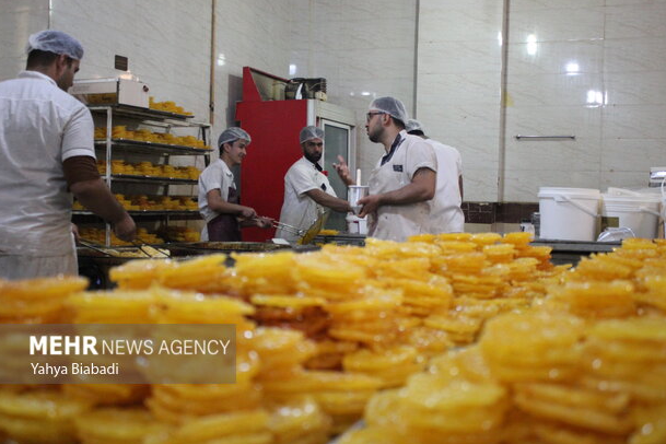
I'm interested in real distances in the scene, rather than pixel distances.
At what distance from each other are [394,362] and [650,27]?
23.0 feet

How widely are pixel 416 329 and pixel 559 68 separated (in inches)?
252

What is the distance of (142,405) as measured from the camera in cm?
94

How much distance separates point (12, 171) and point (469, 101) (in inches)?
216

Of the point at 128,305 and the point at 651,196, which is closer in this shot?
the point at 128,305

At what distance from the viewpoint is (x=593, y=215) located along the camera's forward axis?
397 cm

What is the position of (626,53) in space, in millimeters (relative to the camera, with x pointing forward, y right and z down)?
(6798, 3288, -1895)

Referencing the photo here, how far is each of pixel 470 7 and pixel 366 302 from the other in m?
6.66

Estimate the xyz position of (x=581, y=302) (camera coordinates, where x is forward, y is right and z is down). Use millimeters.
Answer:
(1259, 516, 167)

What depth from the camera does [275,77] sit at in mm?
7029

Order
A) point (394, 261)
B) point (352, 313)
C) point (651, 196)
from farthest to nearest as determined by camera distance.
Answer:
point (651, 196) > point (394, 261) > point (352, 313)

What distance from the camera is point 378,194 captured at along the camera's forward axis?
3750mm

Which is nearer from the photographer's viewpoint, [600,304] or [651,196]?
[600,304]

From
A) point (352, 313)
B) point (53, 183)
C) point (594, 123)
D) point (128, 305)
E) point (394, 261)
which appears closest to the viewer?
point (128, 305)

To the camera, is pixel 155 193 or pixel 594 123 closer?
pixel 155 193

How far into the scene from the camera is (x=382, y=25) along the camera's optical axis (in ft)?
25.2

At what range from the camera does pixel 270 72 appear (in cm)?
760

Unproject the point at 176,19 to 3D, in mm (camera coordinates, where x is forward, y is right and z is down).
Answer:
(5911, -1526, -1980)

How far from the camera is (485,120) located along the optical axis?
7071mm

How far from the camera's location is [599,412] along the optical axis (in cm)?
79

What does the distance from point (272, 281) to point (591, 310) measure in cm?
66

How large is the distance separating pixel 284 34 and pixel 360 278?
284 inches

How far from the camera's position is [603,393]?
0.81 metres
